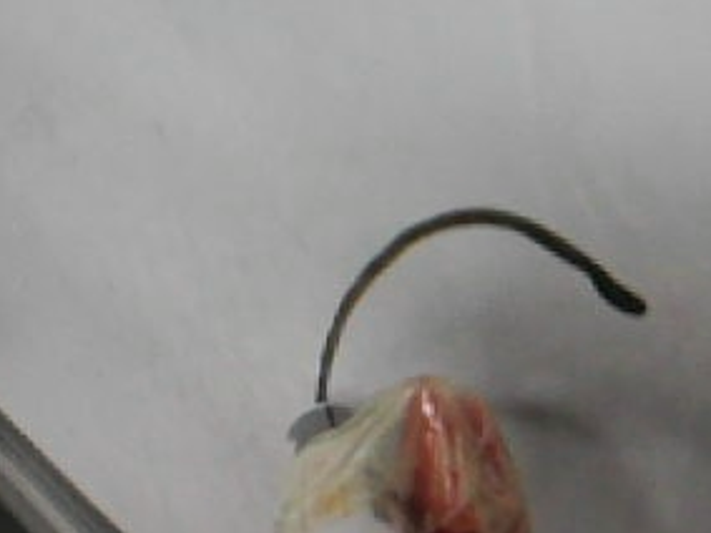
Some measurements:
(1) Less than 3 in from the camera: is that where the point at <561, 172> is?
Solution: No.
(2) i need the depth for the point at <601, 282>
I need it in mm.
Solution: Approx. 167 mm.
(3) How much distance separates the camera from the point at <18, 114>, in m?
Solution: Approx. 0.235 m.
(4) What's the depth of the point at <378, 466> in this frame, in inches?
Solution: Approx. 5.3 in.
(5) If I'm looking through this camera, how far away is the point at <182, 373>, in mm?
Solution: Approx. 224 mm.
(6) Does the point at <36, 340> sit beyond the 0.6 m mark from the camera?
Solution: No.
